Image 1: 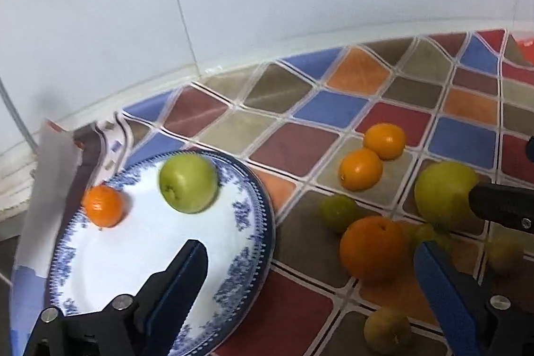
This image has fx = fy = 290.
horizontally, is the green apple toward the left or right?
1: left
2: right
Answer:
1
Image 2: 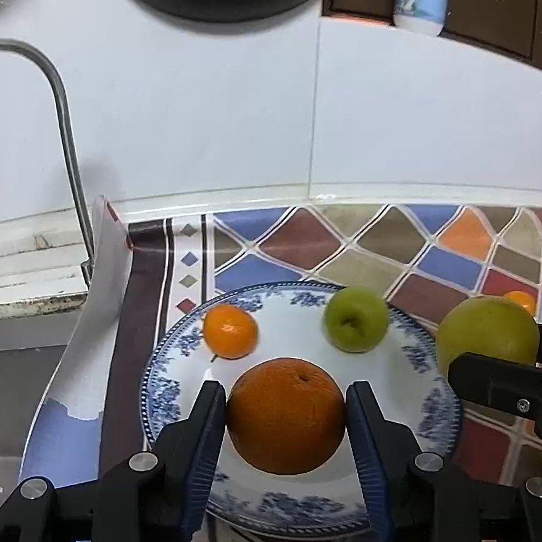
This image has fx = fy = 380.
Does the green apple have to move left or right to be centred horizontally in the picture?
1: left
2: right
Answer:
1
